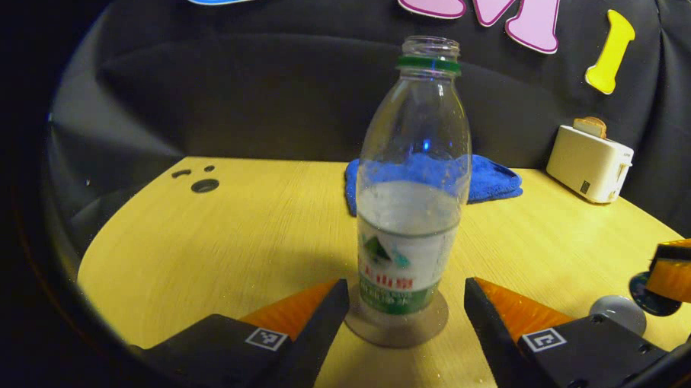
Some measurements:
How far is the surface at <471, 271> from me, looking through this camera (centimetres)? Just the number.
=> 24.6
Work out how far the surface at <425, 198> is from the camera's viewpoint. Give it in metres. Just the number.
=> 0.115
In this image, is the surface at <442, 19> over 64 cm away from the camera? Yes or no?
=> No.
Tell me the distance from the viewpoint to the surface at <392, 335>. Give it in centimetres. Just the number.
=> 17.8
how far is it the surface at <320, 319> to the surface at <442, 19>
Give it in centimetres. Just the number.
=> 45.9
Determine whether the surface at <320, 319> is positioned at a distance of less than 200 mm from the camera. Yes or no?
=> Yes.
